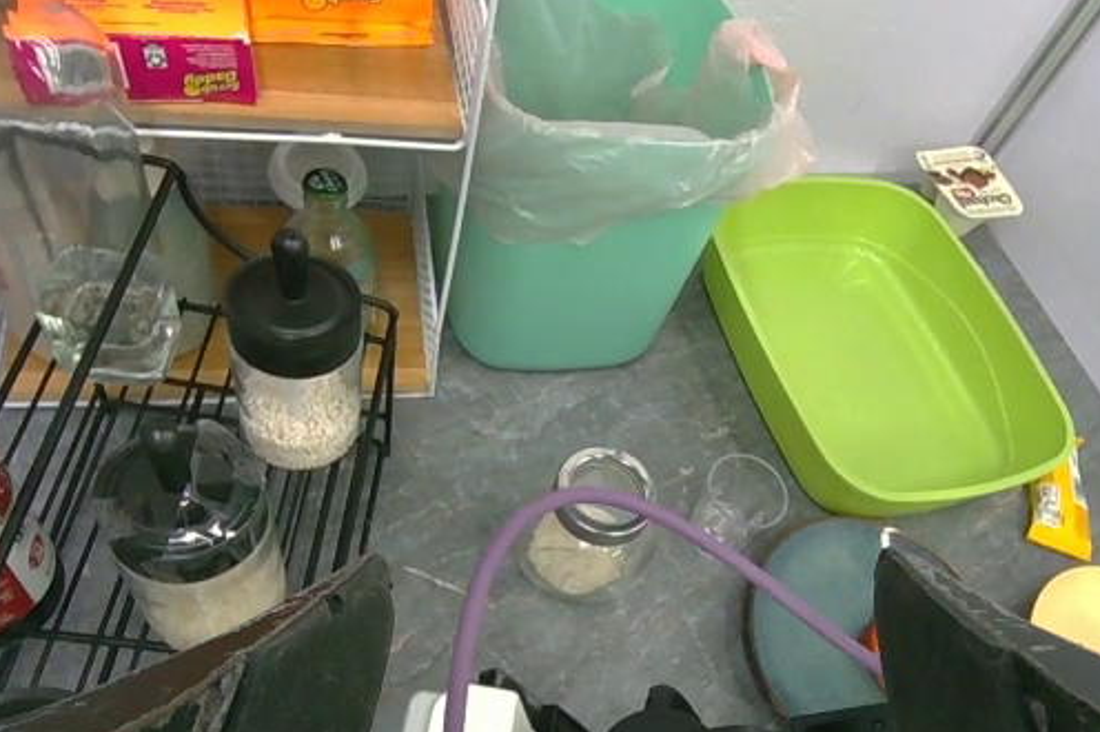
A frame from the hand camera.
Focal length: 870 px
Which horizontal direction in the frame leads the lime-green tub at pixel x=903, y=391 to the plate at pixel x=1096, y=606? Right.
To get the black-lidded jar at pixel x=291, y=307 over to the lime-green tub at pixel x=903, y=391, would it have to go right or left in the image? Right.
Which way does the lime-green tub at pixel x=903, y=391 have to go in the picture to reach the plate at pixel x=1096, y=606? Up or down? Down.
